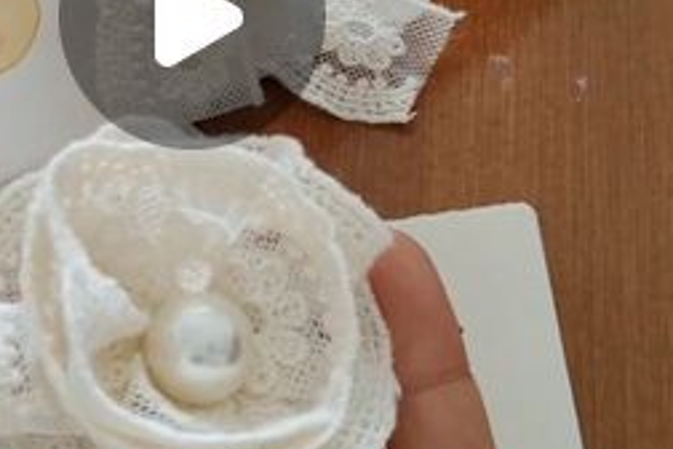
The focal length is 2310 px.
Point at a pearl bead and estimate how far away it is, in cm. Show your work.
Location: (198, 348)
Edge pixels: (193, 404), (201, 295)
Apparent size = sqrt((201 - 193)^2 + (404 - 295)^2) = 109 px
True size: about 1.7 cm
Distance from the camera = focal length * true size / apparent size = 2310 * 1.7 / 109 = 36.0 cm
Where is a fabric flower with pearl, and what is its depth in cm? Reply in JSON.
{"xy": [164, 364], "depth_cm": 36.6}
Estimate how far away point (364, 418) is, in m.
0.368
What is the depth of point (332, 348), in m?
0.369
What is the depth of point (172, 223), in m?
0.376
